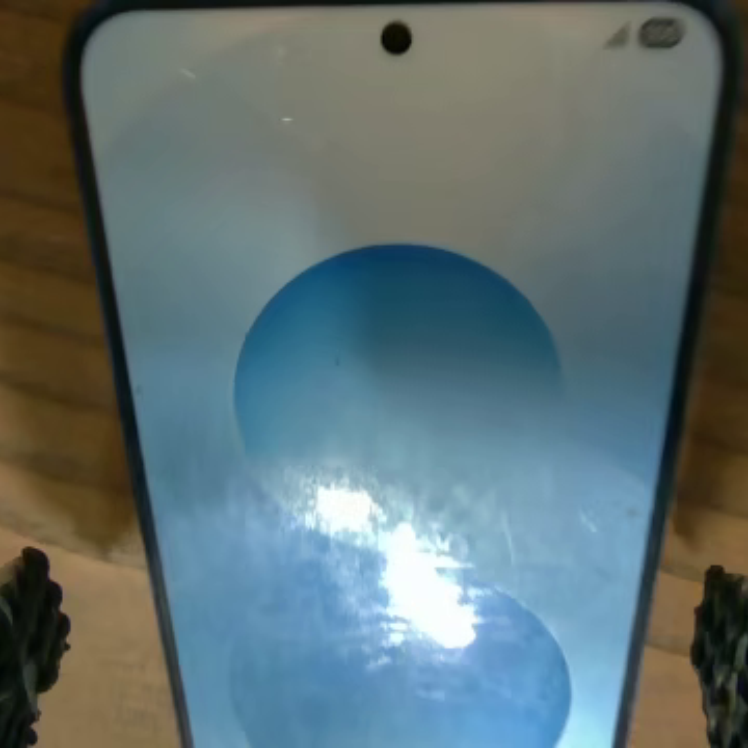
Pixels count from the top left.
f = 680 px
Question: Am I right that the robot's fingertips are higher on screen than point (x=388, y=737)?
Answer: yes

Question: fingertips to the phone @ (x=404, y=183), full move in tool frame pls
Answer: 0.3 cm right, 5.8 cm up, 0.8 cm forward

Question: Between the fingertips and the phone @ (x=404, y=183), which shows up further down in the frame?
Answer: the fingertips

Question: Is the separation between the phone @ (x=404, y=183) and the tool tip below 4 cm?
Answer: no

